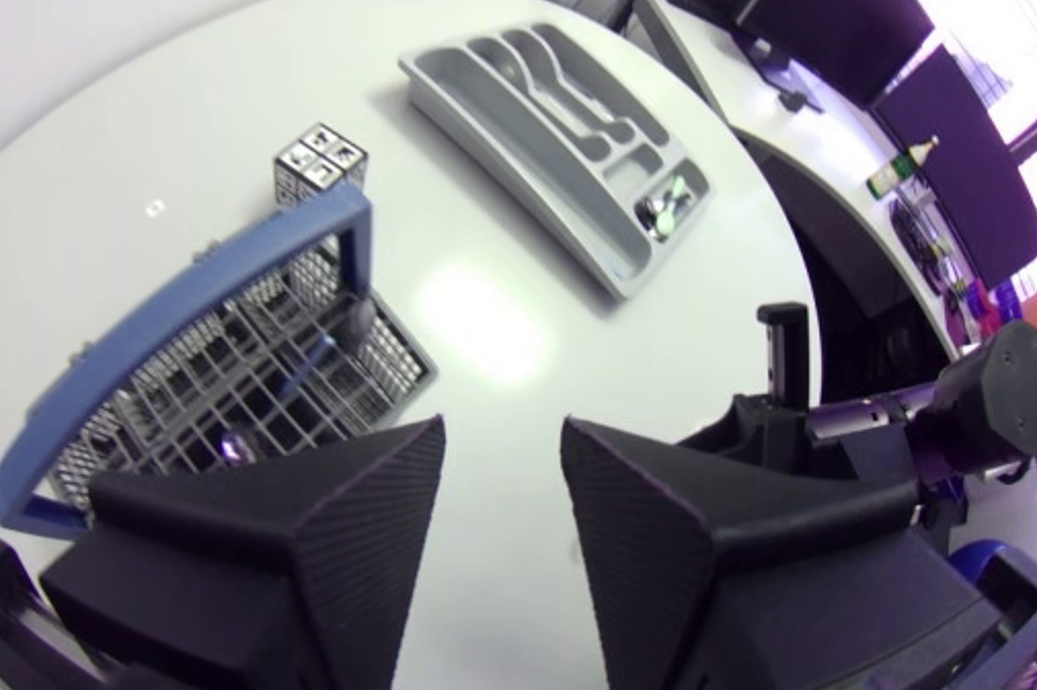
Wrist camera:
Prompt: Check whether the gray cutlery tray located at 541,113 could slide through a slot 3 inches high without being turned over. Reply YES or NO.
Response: YES

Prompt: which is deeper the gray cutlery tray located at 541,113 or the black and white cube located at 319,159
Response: the gray cutlery tray

